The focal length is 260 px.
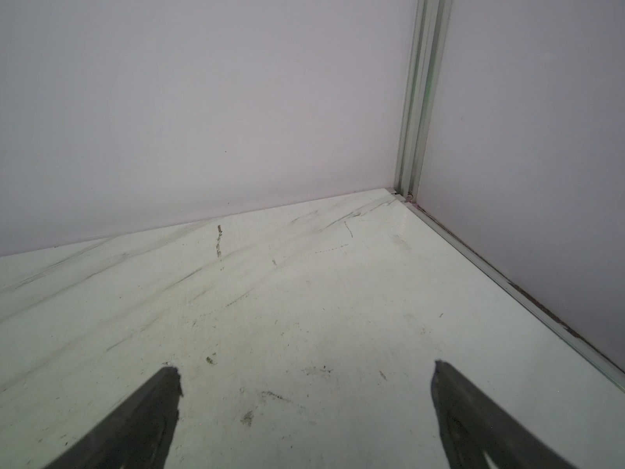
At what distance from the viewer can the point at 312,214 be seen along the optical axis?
39.3 centimetres

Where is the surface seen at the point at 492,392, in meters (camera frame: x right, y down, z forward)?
(0.129, 0.105, 0.197)

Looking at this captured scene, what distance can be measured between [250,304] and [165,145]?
243mm

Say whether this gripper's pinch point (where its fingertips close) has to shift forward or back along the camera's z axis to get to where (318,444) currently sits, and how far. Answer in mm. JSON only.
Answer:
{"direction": "forward", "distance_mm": 76}

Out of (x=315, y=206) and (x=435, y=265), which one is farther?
(x=315, y=206)

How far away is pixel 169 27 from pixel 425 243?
15.32 inches

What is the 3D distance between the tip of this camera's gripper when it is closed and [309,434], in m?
0.109

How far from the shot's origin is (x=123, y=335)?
0.234 metres

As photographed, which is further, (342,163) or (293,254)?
(342,163)

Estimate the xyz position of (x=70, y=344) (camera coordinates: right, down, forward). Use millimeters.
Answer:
(-216, 91, 227)

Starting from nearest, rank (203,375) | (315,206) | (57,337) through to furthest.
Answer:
(203,375)
(57,337)
(315,206)

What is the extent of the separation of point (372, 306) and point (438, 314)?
59 millimetres

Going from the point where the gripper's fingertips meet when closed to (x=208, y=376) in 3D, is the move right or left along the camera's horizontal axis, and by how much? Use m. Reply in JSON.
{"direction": "left", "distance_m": 0.077}

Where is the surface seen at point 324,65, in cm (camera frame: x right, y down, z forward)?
(1.5, -22.0, 36.2)

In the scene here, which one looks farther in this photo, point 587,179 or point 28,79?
point 28,79

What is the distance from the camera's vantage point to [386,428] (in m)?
0.179

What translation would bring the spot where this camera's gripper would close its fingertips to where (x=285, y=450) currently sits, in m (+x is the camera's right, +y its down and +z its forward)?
(-0.012, 0.080, 0.074)

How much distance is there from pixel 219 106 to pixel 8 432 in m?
0.348

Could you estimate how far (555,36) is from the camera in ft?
0.831

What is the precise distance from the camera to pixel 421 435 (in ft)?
0.576

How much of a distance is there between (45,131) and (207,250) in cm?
23.6

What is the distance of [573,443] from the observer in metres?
0.173

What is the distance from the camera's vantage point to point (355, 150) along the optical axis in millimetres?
437

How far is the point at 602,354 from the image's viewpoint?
9.48 inches

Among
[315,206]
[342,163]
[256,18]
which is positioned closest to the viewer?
[256,18]

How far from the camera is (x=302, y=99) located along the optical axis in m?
0.375
